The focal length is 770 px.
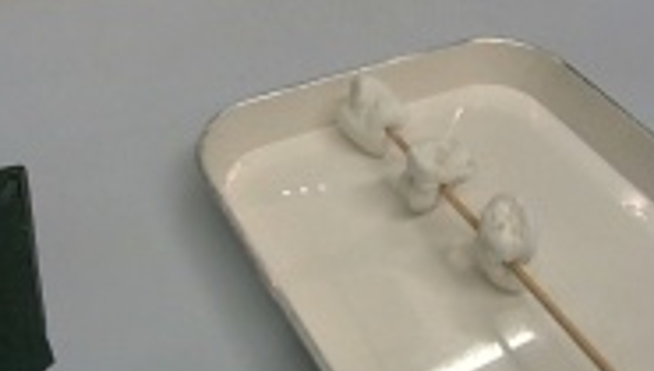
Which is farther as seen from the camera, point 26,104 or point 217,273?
point 26,104

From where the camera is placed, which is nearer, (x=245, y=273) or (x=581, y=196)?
(x=245, y=273)

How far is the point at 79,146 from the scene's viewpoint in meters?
0.27

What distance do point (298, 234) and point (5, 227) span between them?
16.4 centimetres

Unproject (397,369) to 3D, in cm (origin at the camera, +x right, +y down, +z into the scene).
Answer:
(2.0, 5.1, 21.4)

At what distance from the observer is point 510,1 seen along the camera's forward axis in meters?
0.36

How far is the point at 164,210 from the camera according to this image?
25.2cm

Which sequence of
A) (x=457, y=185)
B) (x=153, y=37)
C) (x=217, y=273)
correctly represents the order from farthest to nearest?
(x=153, y=37)
(x=457, y=185)
(x=217, y=273)

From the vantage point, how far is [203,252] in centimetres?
24.0

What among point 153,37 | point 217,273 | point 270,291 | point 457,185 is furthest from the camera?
point 153,37

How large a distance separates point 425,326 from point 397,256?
0.090 ft

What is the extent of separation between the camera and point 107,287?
0.749ft

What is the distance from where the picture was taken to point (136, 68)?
0.30 m

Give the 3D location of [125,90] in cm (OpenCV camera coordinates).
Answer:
(-7.7, -3.6, 29.3)

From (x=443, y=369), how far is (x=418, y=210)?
61 millimetres

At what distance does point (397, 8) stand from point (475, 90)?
0.07 metres

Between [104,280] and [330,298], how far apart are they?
67 mm

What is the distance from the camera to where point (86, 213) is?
24.8cm

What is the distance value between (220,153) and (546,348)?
120 mm

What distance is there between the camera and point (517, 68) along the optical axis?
30.5 centimetres

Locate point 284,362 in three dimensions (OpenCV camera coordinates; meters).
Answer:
(-0.012, 0.049, 0.215)

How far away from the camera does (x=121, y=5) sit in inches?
13.19
